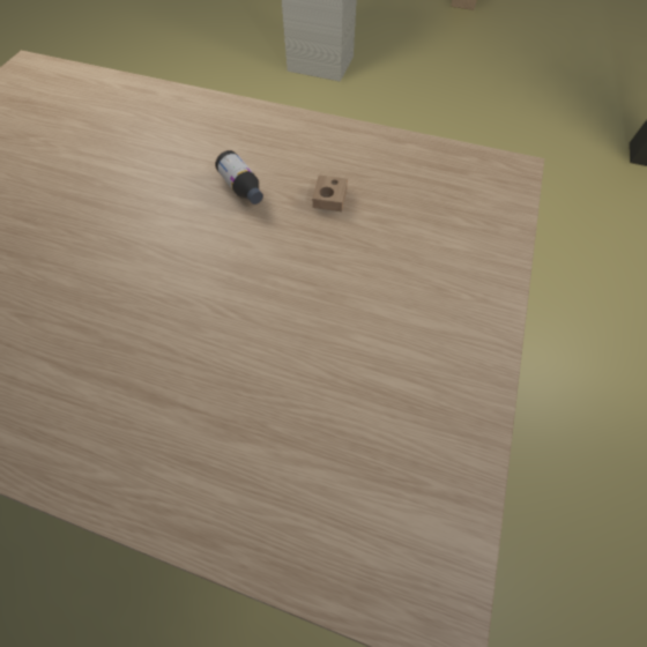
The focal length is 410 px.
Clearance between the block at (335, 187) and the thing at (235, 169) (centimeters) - 9.9 centimetres
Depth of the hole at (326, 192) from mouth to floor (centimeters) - 1.9 centimetres
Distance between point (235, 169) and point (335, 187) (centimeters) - 20.6 centimetres
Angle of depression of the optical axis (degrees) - 61 deg
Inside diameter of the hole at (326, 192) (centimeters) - 3.1 centimetres
